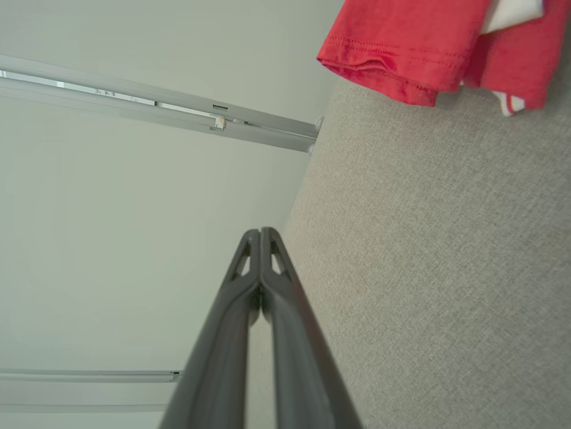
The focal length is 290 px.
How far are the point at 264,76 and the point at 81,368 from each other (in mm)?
979

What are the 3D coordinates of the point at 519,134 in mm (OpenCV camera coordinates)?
(132, -45, 177)

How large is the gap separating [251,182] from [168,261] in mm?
299

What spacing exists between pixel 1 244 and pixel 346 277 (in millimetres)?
757

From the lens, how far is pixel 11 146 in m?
0.50

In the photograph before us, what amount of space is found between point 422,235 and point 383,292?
0.06m

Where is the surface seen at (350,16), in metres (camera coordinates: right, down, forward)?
(0.046, -0.142, 0.213)

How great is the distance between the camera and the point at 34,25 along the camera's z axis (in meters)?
0.43

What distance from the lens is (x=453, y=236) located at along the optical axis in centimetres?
20.5

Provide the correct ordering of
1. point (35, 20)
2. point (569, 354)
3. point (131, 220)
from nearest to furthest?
point (569, 354) < point (35, 20) < point (131, 220)

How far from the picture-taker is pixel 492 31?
0.16 meters

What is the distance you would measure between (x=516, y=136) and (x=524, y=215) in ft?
0.15

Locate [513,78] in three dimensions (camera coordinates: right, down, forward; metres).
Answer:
(0.114, -0.068, 0.155)

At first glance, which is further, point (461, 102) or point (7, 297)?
point (7, 297)

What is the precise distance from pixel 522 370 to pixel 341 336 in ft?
0.53

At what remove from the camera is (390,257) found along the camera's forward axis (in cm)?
25.4

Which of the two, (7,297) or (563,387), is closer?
(563,387)

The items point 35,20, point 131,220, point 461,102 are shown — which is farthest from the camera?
point 131,220

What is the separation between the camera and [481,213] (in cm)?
19.1

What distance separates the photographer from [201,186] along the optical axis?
0.63 meters

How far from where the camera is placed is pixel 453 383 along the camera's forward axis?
18.7 cm

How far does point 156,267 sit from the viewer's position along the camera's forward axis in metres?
0.71

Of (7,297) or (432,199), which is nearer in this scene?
(432,199)
